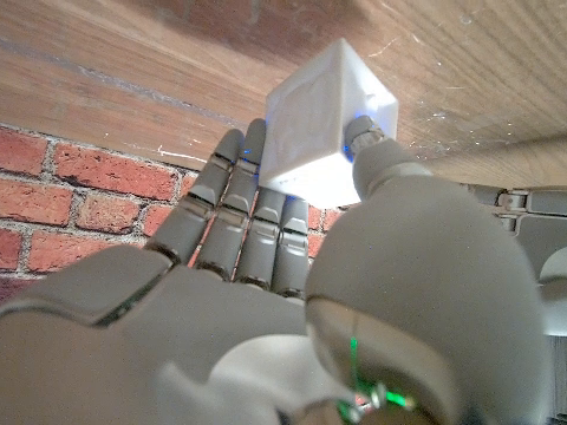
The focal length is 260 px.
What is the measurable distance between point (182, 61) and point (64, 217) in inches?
14.75

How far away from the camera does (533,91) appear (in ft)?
0.629

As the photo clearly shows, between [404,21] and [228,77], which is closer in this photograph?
[404,21]

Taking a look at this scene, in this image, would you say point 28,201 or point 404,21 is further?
point 28,201

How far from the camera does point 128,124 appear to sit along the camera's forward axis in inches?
13.26

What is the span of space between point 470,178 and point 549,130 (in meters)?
0.159

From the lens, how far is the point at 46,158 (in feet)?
1.338

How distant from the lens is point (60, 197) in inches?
16.34

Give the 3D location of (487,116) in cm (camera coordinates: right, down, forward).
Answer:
(17.0, -7.4, 22.9)

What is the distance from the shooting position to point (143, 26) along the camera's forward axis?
0.551 feet

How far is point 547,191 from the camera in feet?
0.833

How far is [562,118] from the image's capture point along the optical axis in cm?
22.2

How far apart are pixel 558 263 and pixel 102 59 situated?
421mm

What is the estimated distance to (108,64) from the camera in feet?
0.694

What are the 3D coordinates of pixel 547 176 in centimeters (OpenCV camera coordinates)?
(34.1, -4.2, 35.3)

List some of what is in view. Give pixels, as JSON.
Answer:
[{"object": "box", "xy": [320, 121]}]

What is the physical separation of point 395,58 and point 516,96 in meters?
0.101

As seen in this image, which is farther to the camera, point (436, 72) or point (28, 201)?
point (28, 201)
